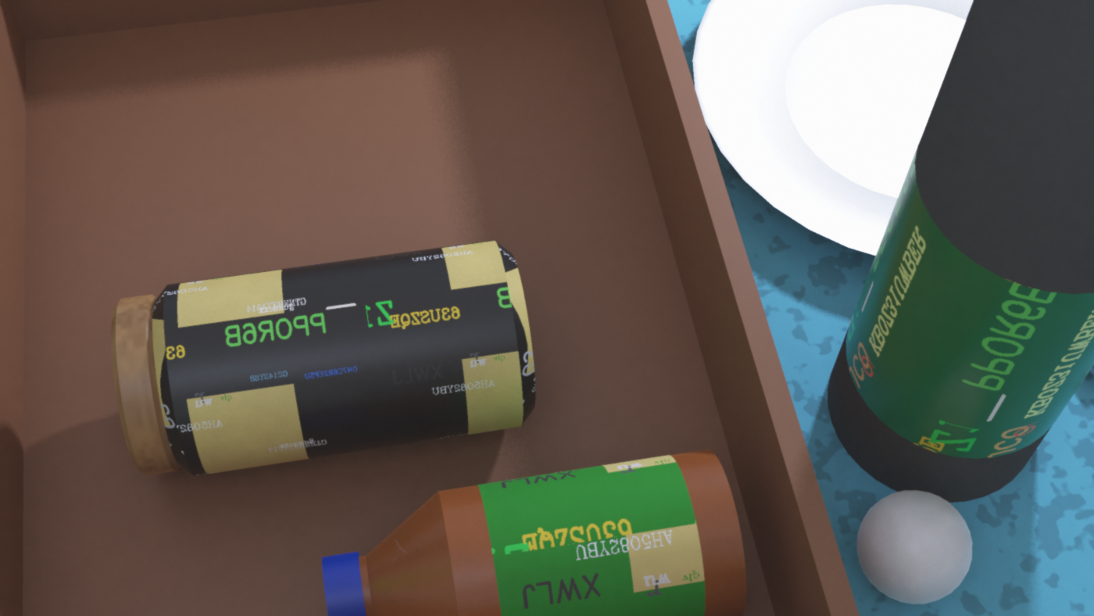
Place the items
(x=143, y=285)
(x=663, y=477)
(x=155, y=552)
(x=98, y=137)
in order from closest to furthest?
(x=663, y=477)
(x=155, y=552)
(x=143, y=285)
(x=98, y=137)

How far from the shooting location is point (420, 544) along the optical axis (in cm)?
51.2

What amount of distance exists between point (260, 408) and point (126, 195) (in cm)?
17.4

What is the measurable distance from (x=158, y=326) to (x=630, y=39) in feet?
0.867

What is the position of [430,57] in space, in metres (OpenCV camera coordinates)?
(-0.057, -0.121, 0.710)

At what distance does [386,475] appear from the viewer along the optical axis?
589 mm

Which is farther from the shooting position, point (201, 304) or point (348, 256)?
point (348, 256)

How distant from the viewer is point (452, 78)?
703mm

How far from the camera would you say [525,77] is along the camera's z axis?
2.311ft

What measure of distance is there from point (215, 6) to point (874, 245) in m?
0.334

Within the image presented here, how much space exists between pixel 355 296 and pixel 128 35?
0.248m

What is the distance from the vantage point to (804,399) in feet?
2.024

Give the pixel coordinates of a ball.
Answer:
(914, 546)

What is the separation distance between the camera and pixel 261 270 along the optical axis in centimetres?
64.1

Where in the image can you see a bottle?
(559, 548)

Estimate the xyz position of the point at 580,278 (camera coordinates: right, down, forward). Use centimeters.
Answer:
(1.5, -1.3, 64.3)

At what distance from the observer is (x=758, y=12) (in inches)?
28.28

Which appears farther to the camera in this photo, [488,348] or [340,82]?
[340,82]

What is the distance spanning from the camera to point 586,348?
0.624 meters
